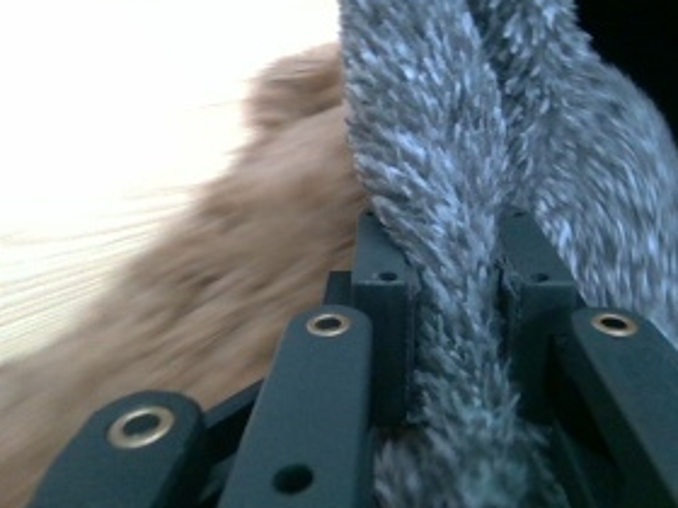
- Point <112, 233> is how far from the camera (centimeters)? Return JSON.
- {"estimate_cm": 24.5}
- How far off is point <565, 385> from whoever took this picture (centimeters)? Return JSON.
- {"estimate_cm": 7.6}
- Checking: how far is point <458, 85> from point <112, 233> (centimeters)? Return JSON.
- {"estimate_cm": 19.1}
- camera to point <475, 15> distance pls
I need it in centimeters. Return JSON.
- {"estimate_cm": 11.2}
